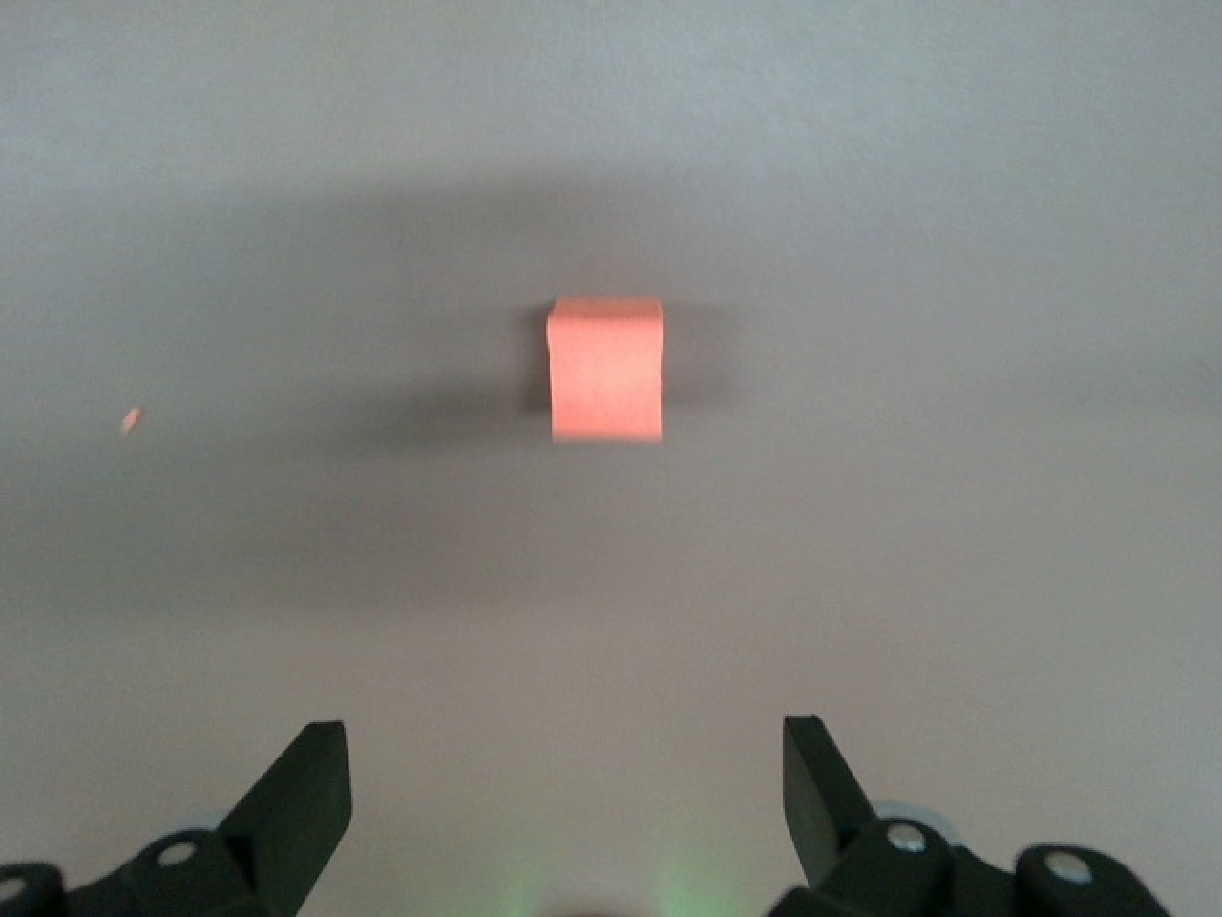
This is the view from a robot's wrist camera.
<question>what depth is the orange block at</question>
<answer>roughly 383 millimetres</answer>
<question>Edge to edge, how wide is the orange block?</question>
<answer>roughly 57 millimetres</answer>
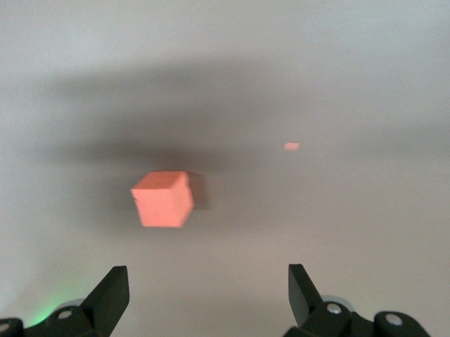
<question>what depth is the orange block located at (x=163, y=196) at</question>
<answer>roughly 365 millimetres</answer>
